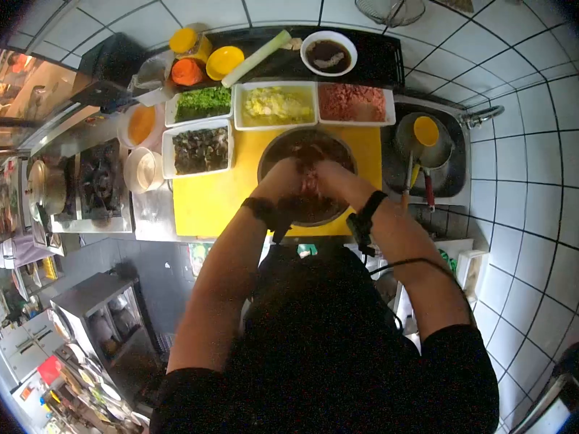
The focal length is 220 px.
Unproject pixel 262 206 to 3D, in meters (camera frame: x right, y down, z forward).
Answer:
(-0.050, -0.020, 0.410)

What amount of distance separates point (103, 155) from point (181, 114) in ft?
1.256

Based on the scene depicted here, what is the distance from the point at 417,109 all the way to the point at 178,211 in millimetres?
851

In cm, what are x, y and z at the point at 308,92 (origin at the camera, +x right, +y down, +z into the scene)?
(4.7, -31.2, 49.5)

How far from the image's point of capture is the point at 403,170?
2.057 feet

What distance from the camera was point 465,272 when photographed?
549 millimetres

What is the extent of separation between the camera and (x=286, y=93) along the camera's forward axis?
1.648ft

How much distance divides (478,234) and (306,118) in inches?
29.31

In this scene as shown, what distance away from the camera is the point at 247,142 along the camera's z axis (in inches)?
22.06

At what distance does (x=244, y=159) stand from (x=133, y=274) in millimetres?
1470

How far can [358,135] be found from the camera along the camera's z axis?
50.2 cm

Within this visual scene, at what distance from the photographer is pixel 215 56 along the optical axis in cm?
38.7

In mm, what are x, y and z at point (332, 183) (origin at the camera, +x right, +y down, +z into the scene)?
(86, -67, 438)

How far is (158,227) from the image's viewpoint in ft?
2.072

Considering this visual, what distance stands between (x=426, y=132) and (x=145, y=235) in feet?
3.349

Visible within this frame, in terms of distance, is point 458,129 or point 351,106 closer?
point 351,106

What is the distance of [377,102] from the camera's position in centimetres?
51.4

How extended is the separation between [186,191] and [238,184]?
145 millimetres

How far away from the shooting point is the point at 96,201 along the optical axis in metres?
0.601
